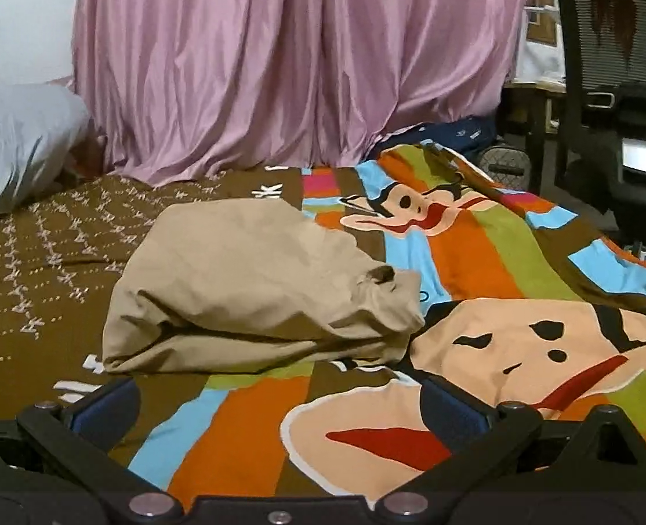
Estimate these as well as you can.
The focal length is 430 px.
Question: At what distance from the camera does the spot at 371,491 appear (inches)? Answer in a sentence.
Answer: The spot at 371,491 sits about 7.9 in away.

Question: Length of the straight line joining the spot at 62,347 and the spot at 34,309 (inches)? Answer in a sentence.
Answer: That's roughly 5.0 in.

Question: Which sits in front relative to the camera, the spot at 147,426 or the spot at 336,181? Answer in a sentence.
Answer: I'd say the spot at 147,426.

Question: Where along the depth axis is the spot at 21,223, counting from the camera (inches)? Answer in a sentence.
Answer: It's 30.9 in away.

